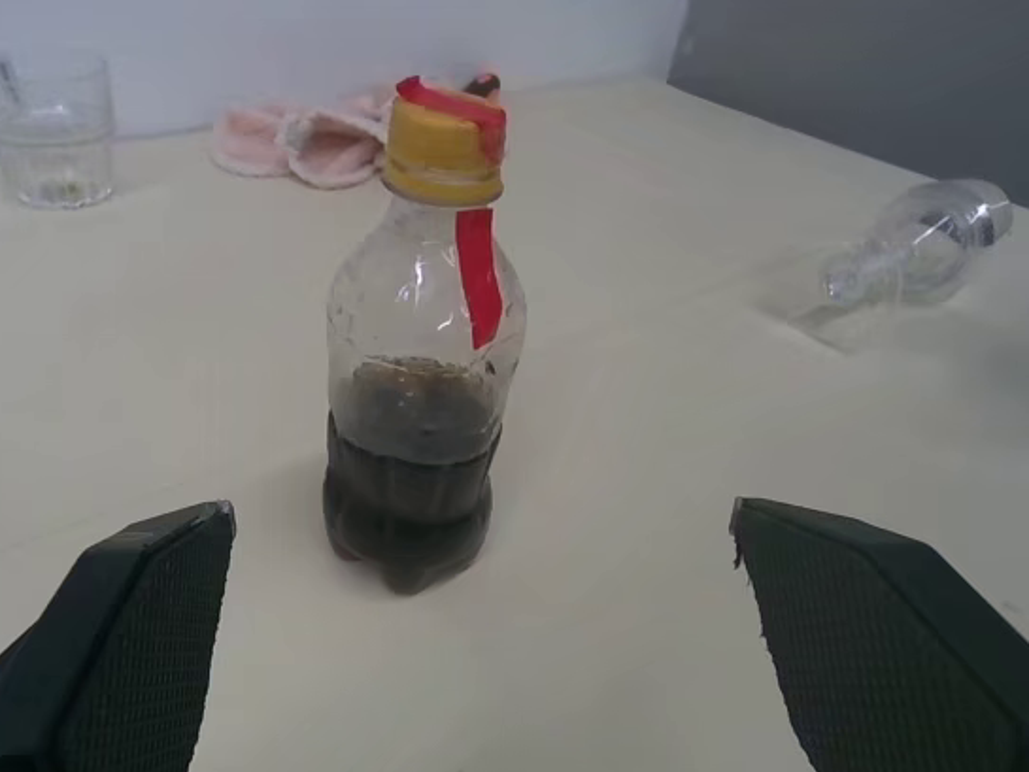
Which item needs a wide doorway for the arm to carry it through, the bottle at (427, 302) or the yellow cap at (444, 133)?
The bottle
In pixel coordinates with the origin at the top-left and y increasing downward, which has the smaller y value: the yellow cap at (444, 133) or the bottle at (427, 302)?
The yellow cap
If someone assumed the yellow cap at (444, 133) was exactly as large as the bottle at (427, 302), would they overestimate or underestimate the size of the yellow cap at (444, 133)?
Overestimate
